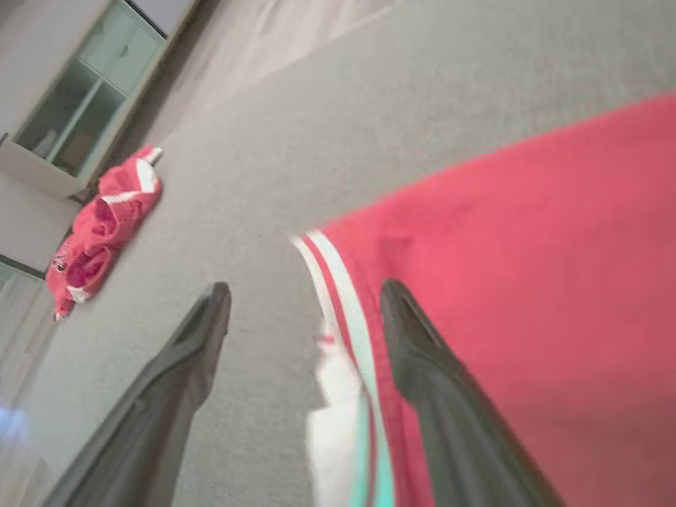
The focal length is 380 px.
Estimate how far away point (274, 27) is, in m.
1.581
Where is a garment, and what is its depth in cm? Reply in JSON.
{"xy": [113, 212], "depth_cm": 42.9}
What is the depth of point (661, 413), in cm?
10.2
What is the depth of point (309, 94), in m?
0.320
